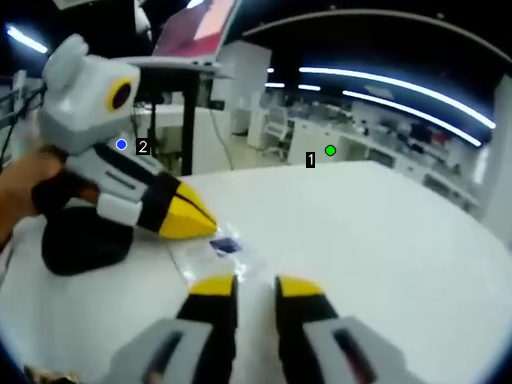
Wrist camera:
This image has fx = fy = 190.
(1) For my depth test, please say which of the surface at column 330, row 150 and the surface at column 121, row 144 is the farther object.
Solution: Out of the surface at column 330, row 150 and the surface at column 121, row 144, the one further from the camera is the surface at column 330, row 150.
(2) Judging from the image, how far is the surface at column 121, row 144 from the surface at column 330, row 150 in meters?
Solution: The surface at column 330, row 150 lies at a distance from the surface at column 121, row 144 of about 2.464 m.
